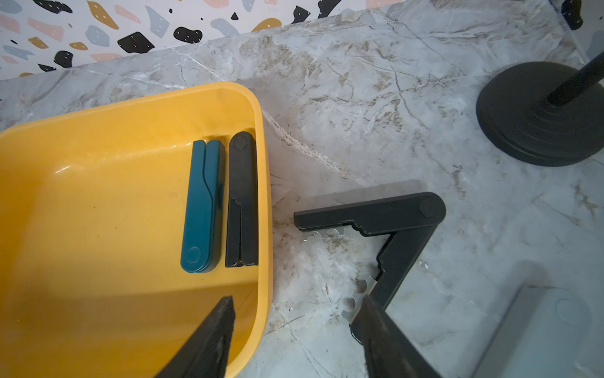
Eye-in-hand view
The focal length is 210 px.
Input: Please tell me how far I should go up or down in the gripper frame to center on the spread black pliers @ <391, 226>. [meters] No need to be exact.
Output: down 0.03 meters
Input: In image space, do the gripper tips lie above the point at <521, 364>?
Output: yes
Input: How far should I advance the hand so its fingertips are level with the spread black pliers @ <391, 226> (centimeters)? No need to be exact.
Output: 10 centimeters
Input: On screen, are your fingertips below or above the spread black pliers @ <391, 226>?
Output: below
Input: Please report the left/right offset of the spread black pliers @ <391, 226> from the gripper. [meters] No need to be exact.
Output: right 0.09 meters
